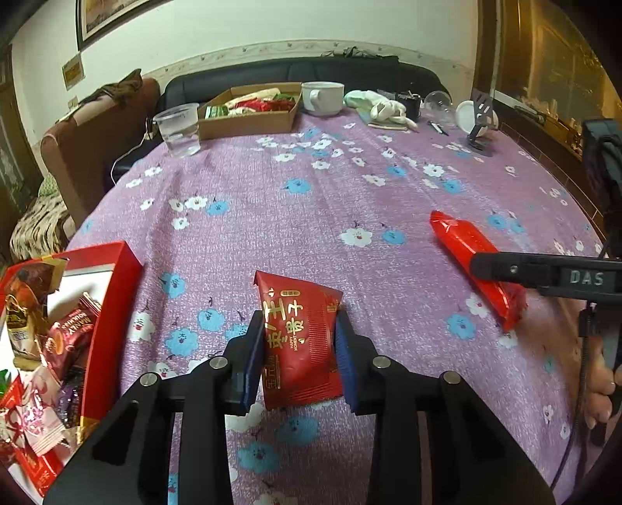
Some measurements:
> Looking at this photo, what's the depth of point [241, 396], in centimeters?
6.4 centimetres
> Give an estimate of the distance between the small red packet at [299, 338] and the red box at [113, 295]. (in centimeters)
12.0 centimetres
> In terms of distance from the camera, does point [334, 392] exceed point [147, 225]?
no
